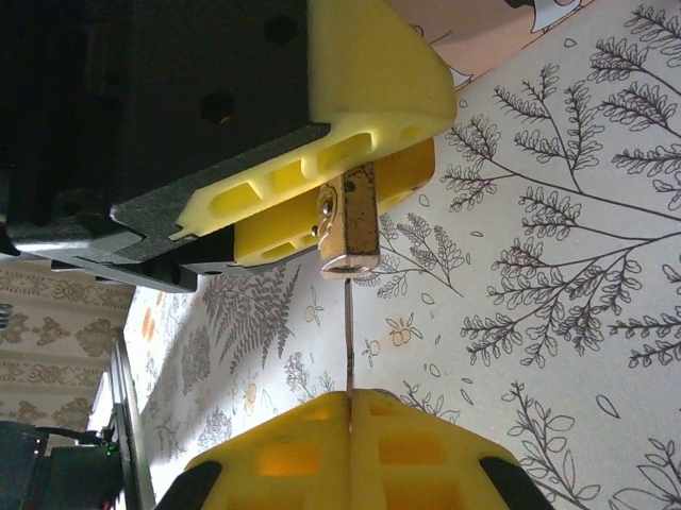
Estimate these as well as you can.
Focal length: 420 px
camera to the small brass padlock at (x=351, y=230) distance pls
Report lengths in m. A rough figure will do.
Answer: Roughly 0.09 m.
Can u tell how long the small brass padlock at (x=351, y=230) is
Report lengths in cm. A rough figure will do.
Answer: I make the small brass padlock at (x=351, y=230) about 2 cm.
